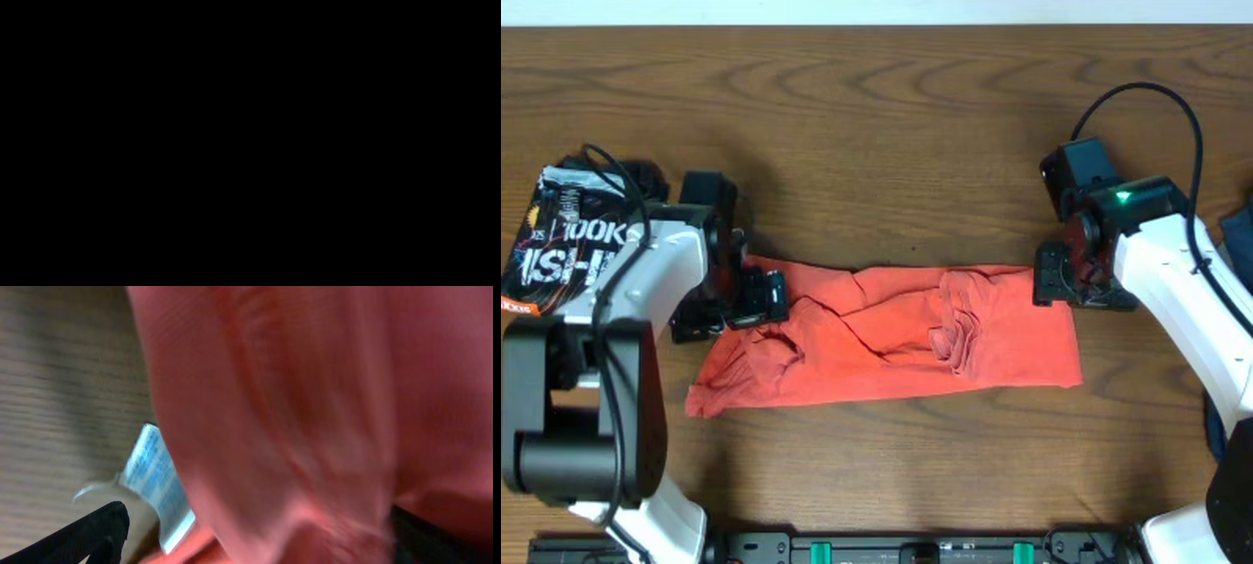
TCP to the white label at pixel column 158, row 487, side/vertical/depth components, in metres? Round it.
0.04 to the left / 0.00 up / 0.01 forward

